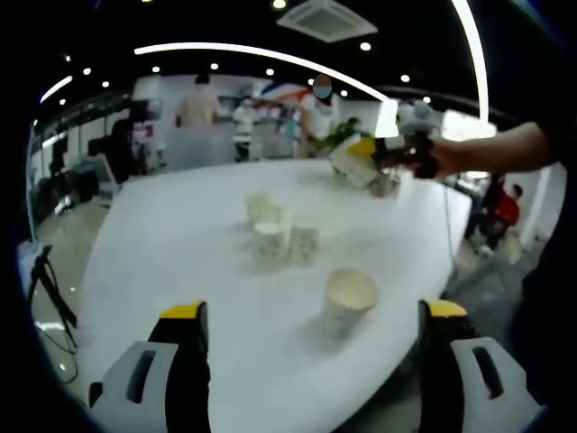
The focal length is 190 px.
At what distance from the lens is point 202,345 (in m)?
0.07

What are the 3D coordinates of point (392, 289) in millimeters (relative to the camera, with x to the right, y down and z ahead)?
(166, 132, 339)

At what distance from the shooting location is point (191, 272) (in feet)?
1.00

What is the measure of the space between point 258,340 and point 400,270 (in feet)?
1.08

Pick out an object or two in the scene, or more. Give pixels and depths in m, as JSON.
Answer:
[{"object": "single cup", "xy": [349, 302], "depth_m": 0.200}]

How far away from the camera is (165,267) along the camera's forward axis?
11.73 inches

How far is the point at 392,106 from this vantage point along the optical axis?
4.70 m

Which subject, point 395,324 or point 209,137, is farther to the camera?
point 209,137

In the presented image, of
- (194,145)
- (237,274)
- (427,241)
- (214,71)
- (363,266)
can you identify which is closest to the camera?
(237,274)

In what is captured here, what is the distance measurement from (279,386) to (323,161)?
1.54 m

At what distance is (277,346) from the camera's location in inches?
8.56

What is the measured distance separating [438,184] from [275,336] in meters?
2.00

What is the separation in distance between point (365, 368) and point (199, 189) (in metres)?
0.77

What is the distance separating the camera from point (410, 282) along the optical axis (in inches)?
14.03

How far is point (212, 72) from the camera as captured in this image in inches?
129.37

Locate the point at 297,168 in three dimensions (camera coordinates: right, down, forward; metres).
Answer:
(-0.072, -0.330, 1.151)

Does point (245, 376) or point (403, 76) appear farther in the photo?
point (403, 76)

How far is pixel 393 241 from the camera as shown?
504 millimetres
